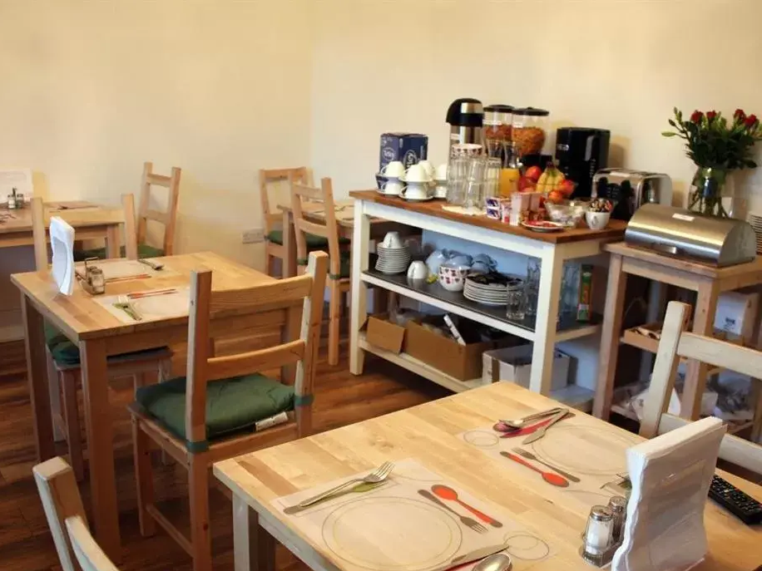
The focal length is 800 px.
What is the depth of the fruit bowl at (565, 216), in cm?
279.3
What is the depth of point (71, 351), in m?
2.52
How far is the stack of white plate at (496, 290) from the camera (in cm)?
310.5
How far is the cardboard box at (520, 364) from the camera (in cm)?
316.6
